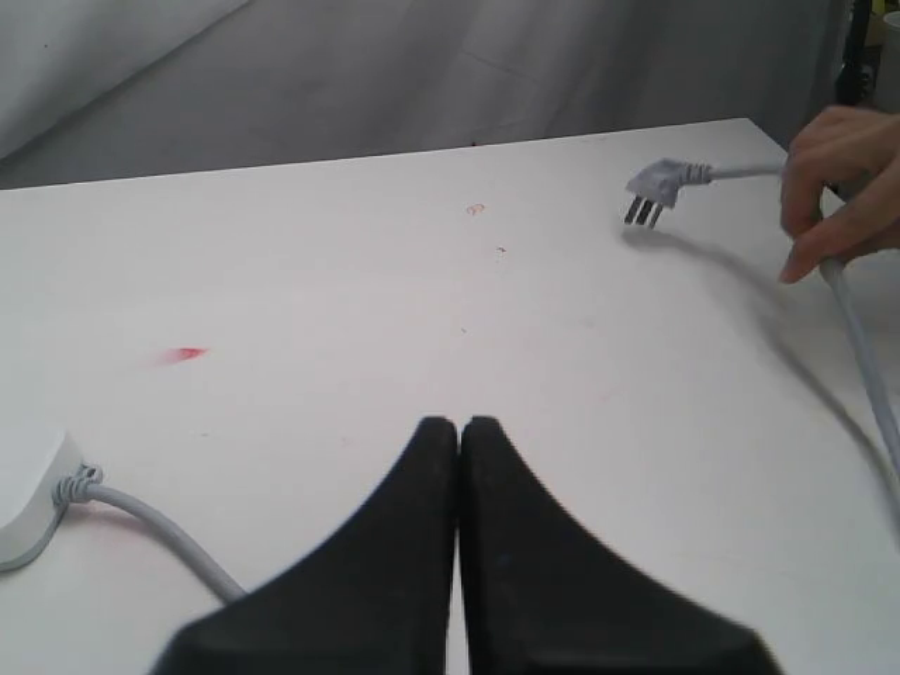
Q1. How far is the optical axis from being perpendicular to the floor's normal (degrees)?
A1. ~38°

